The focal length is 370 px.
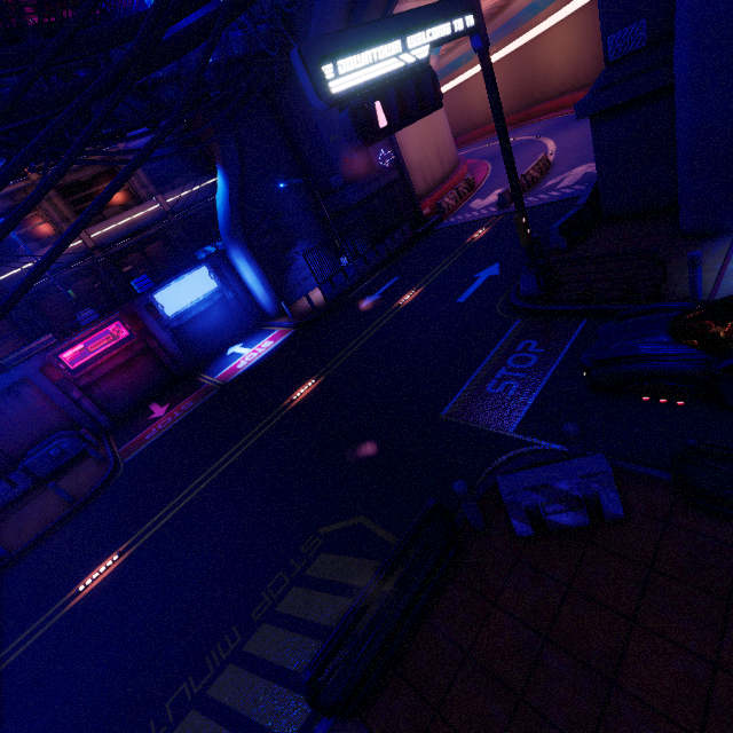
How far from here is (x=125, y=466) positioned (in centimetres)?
1459

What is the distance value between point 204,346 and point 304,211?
10.4 meters

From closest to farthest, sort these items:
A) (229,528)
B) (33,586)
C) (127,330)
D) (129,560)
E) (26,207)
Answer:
1. (26,207)
2. (229,528)
3. (129,560)
4. (33,586)
5. (127,330)

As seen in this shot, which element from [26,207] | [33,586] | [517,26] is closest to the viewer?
[26,207]

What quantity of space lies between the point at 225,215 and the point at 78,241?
9.30 m

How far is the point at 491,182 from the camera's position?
2719cm

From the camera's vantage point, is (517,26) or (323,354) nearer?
(323,354)

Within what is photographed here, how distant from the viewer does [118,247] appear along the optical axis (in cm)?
2286

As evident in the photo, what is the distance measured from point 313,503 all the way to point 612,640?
578cm

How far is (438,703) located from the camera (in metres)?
4.40

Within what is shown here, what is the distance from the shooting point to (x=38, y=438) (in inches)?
683

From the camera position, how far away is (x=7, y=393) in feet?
54.2

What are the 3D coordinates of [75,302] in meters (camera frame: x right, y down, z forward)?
(-14.69, -3.20, 18.47)

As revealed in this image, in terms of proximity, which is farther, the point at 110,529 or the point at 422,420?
the point at 110,529

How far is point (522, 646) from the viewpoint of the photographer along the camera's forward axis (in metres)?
4.48

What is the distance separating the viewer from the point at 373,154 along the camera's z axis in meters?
21.8

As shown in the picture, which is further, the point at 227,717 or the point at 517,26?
the point at 517,26

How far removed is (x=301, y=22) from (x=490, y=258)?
13.7 m

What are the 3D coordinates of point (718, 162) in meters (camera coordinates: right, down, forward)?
(8.37, -4.86, 8.71)

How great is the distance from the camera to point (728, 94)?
7.98 m

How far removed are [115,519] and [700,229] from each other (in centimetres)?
1893

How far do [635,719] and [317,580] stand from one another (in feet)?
15.4

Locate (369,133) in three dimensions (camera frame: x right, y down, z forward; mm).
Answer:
(50, -4099, 6445)
